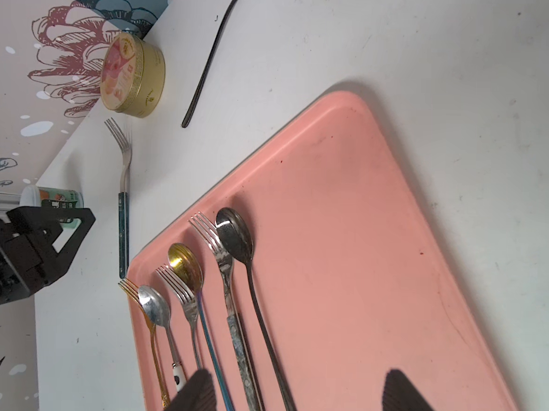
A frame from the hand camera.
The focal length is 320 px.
TCP to the silver fork at <203, 226> along tool axis (millimeters) = 229
forward gap from the fingertips along the approach axis to the spoon at <231, 226> (millimeters) = 200
end effector advance needed to reach the pink rectangular tray at <319, 189> (millimeters) = 187
sideways move to the silver fork at <203, 226> (millimeters; positive means right) = -101
lateral move to align with the pink rectangular tray at <319, 189> (millimeters; count right as positive) = +18
